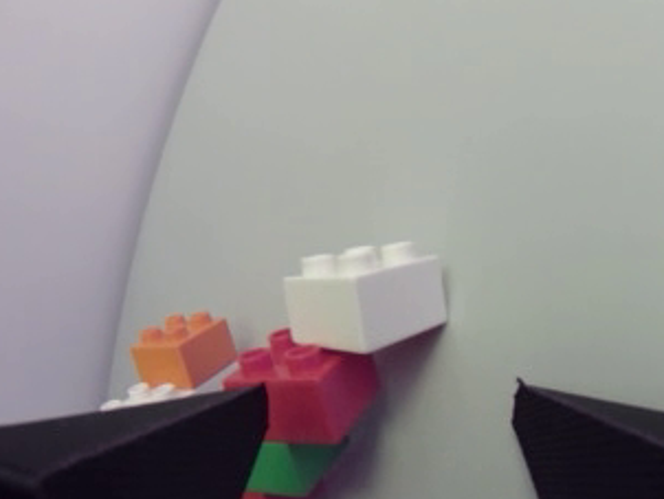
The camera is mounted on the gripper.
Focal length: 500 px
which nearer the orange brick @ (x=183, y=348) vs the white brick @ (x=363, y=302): the white brick
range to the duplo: 4.9 inches
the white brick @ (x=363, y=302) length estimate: 1.7 inches
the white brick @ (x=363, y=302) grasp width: 1.1 inches
